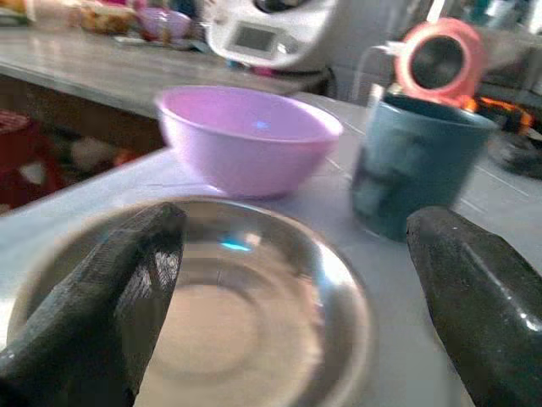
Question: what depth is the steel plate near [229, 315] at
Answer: Approximately 16.9 cm.

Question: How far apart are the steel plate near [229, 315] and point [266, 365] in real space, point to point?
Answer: Approximately 3.1 cm.

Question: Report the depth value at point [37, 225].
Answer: Approximately 20.0 cm.

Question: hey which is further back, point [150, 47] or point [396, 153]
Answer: Point [150, 47].

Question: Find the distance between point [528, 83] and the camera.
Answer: Approximately 59.0 cm.

